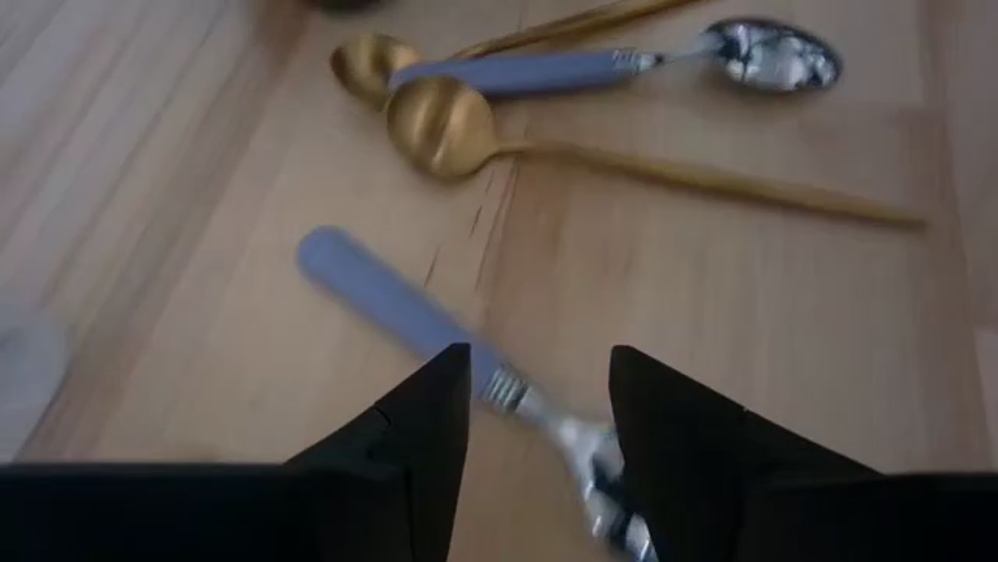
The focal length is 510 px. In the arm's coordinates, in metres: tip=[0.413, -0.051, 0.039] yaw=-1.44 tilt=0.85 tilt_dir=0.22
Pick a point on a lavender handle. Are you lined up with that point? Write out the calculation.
Lavender handle: pixel (392, 305)
Spot straight below the gripper: (552, 413)
Offset right in the image ≈ -0.046 m
Offset up in the image ≈ 0.033 m
Image right, in the arm's axes = (cos(yaw), sin(yaw)) = (cos(-1.44), sin(-1.44)) = (0.130, -0.991)
Image up, in the arm's axes = (-sin(yaw), cos(yaw)) = (0.991, 0.130)
Move = offset right × image right + offset up × image up = -0.046 × (0.130, -0.991) + 0.033 × (0.991, 0.130) = (0.027, 0.050) m
Target = tip + move = (0.413, -0.051) + (0.027, 0.050) = (0.440, -0.001) m
Distance to move = √(0.027² + 0.050²) = 0.057 m
Lined up (within 0.02 m)? 0.057 ≥ 0.02, so no
